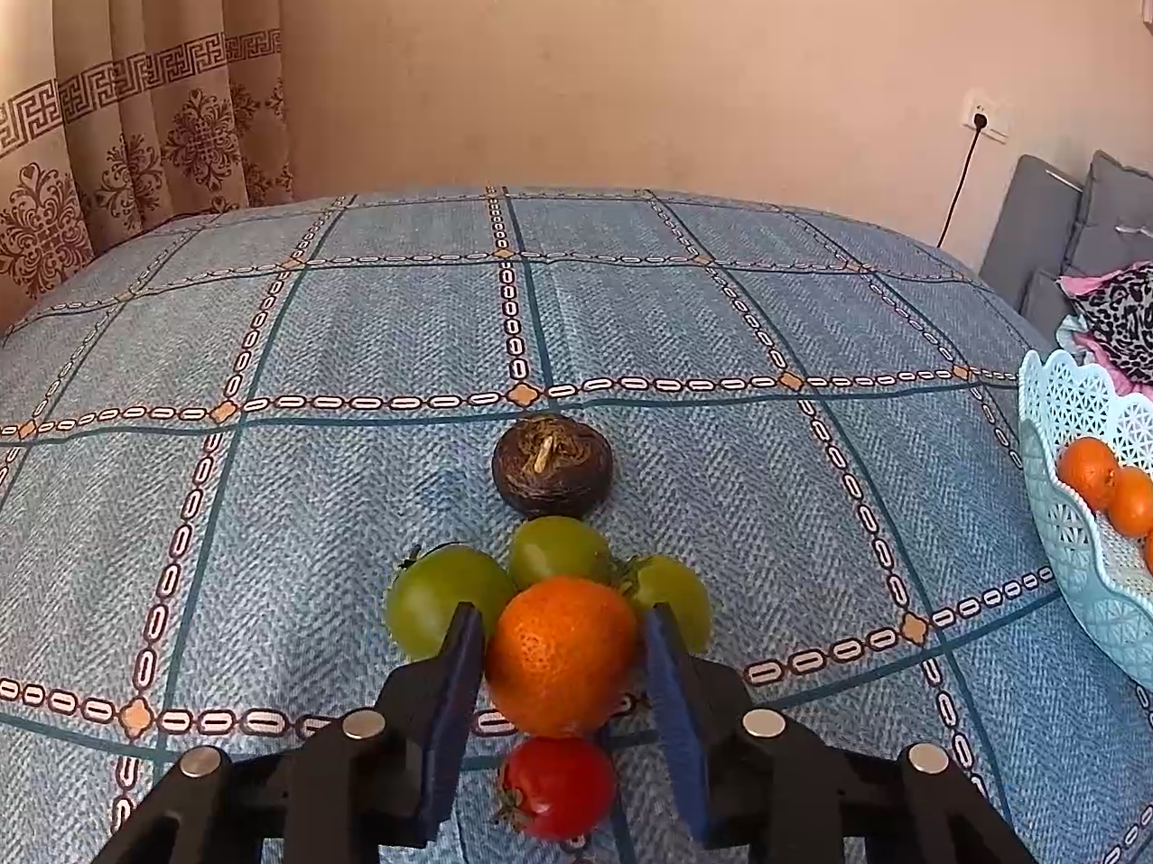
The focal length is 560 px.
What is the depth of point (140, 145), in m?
0.383
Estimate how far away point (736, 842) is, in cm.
6.4
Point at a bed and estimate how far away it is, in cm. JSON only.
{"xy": [349, 450], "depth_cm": 19.4}
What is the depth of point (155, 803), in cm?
5.3
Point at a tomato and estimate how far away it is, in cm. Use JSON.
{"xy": [559, 786], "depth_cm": 10.9}
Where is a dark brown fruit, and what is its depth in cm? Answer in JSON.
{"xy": [553, 469], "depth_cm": 17.2}
